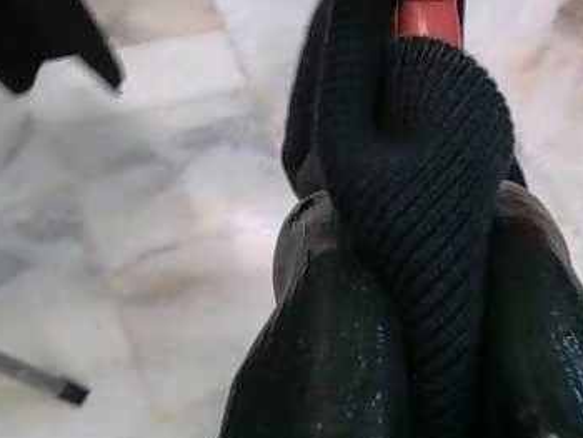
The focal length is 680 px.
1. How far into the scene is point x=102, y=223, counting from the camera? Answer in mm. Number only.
951
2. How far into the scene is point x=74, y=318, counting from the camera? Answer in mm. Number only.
910
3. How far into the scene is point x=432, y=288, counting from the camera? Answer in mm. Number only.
62
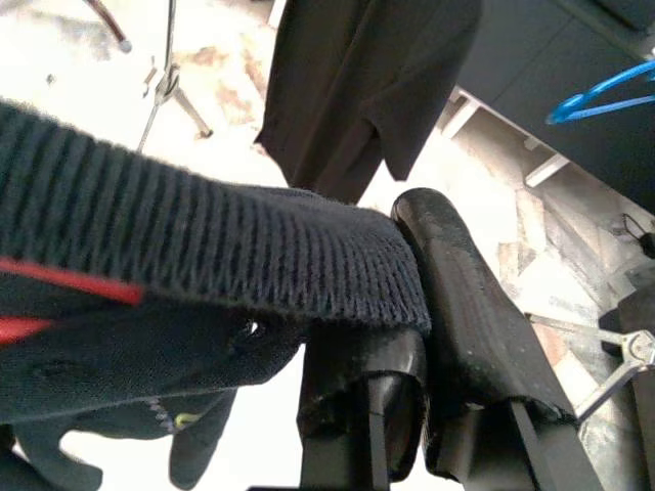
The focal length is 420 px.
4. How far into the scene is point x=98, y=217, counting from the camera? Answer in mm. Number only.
67
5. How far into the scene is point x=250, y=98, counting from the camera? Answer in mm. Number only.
1201
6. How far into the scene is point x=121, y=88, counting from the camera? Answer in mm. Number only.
1033
